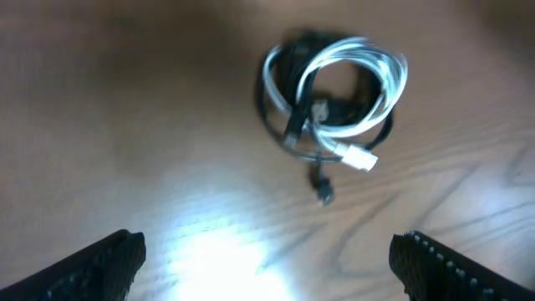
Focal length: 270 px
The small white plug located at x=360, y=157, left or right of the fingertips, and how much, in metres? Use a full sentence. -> Relative to the jaws, the side-to-side position of the small white plug located at x=360, y=157 is 0.066 metres right.
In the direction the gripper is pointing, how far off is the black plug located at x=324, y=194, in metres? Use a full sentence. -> The remaining forward travel before the fingers are even with the black plug located at x=324, y=194 is 0.113 metres.
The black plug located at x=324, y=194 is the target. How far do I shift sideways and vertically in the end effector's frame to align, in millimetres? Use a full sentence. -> The sideways and vertical offset from the gripper's axis to the black plug located at x=324, y=194 is 45 millimetres right and 57 millimetres down.
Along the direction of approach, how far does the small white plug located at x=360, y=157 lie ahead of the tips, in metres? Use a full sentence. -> Ignoring sideways offset, the small white plug located at x=360, y=157 is ahead of the fingertips along the approach axis by 0.102 metres.
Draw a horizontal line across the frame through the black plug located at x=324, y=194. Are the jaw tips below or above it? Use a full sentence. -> The jaw tips appear below the black plug located at x=324, y=194 in the frame.
